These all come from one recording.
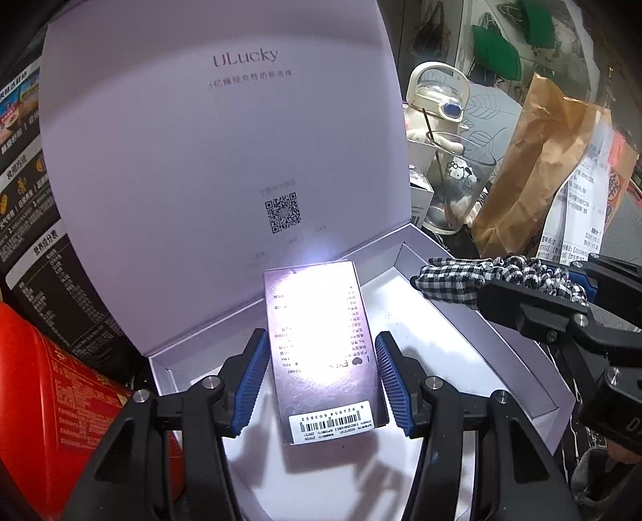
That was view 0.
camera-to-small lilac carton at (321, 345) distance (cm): 11.2
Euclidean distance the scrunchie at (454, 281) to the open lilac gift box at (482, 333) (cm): 11.2
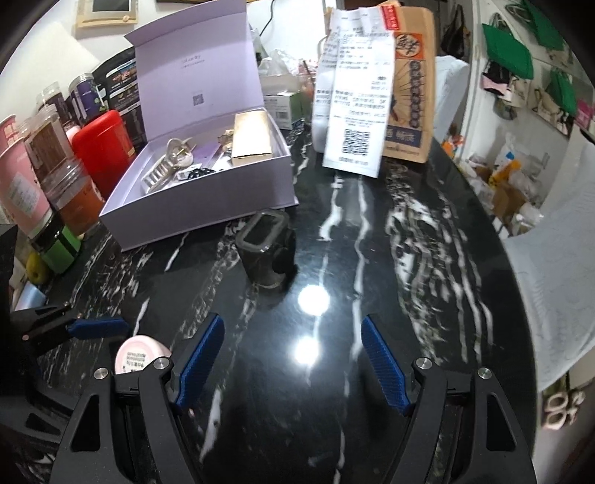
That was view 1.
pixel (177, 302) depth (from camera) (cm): 17.8
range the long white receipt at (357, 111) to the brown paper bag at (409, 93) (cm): 7.9
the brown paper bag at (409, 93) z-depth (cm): 21.0
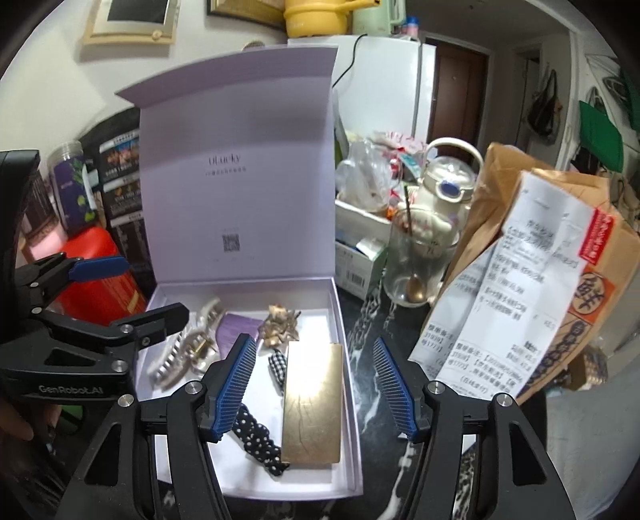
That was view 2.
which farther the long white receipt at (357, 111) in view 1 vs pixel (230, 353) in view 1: long white receipt at (357, 111) in view 1
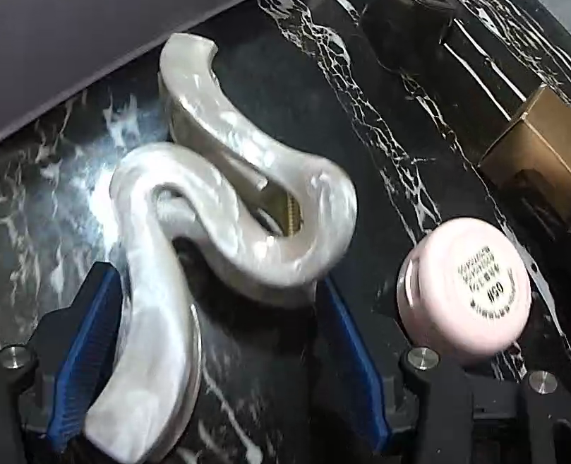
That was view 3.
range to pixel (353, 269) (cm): 14.9
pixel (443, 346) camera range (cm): 12.9
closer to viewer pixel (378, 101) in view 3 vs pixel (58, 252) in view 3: pixel (58, 252) in view 3
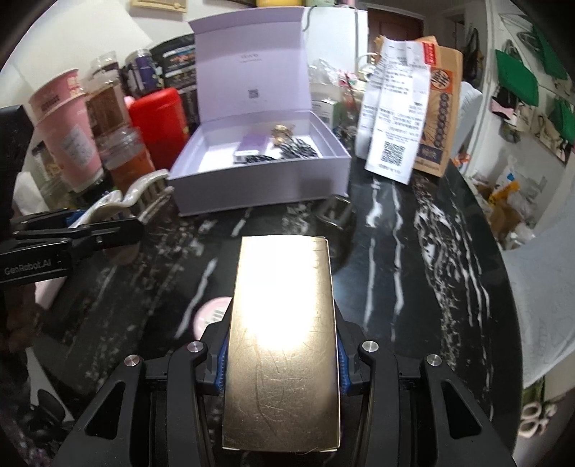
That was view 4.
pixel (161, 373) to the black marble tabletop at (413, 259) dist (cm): 23.6
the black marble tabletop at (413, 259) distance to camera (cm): 20.7
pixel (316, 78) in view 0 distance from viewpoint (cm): 10.6
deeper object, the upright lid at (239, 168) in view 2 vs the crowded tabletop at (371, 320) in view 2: crowded tabletop
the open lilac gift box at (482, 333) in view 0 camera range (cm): 17.0
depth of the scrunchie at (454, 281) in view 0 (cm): 10.2
